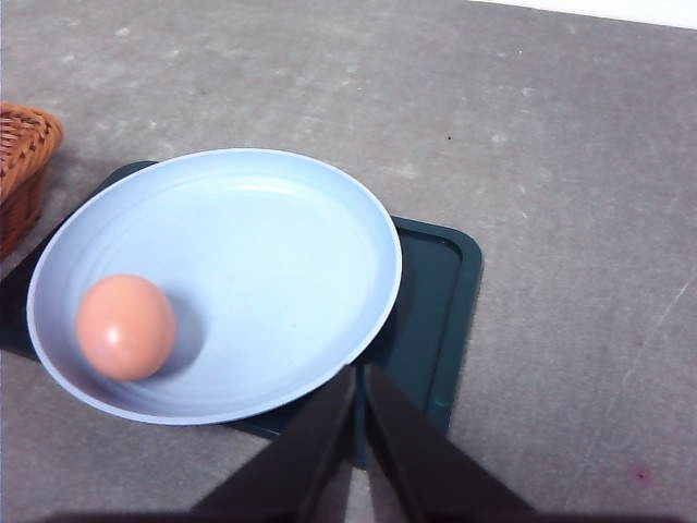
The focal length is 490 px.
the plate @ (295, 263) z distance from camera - 30.3cm
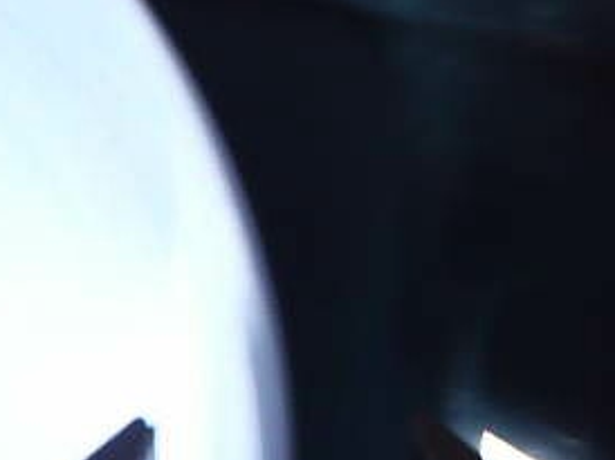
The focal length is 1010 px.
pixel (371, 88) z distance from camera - 13.4cm
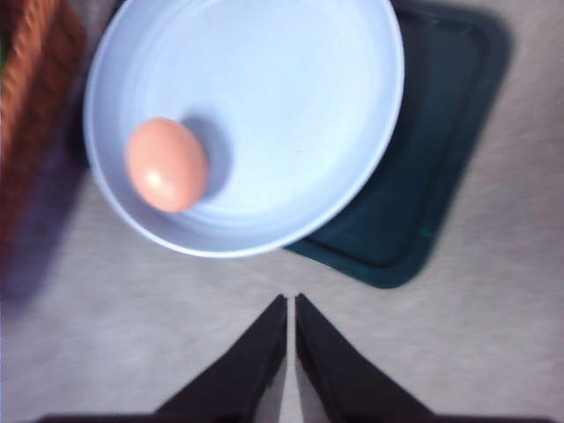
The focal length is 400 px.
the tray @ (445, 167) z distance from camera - 21.9cm
